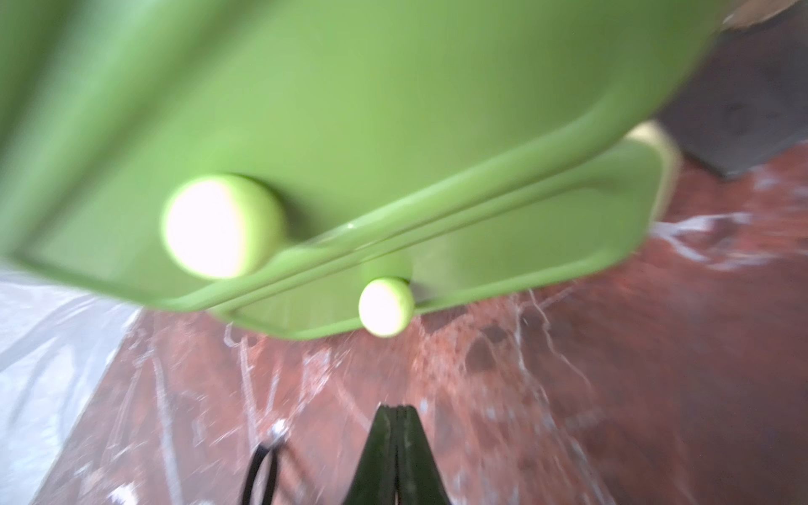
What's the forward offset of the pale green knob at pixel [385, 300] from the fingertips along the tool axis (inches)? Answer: 1.4 in
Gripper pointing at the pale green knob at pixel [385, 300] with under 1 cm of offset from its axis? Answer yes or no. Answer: no
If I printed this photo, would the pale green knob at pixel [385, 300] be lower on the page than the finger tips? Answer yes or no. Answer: no
